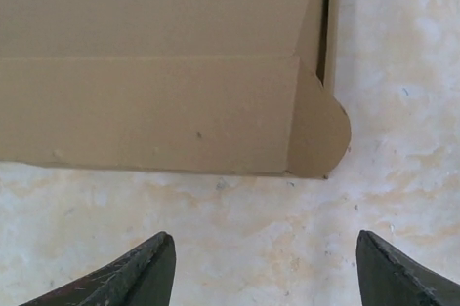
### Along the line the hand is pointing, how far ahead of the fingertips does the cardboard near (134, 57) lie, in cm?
10.3

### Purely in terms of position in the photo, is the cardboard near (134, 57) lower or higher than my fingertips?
higher

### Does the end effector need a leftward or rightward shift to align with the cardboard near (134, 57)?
left

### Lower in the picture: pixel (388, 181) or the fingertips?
the fingertips

